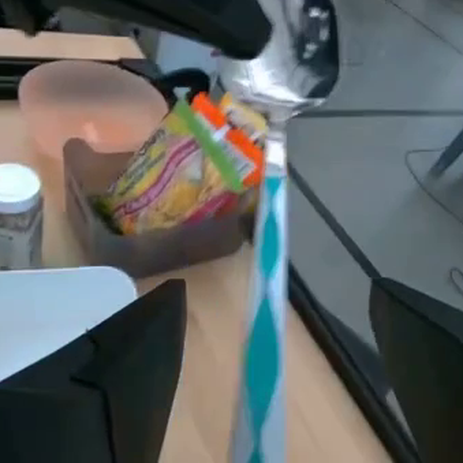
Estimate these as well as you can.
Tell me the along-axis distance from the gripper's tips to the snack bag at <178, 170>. About 32.6 cm
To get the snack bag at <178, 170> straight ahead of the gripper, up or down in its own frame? Down
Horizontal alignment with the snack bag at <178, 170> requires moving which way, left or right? Left
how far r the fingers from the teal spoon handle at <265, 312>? About 0.5 cm
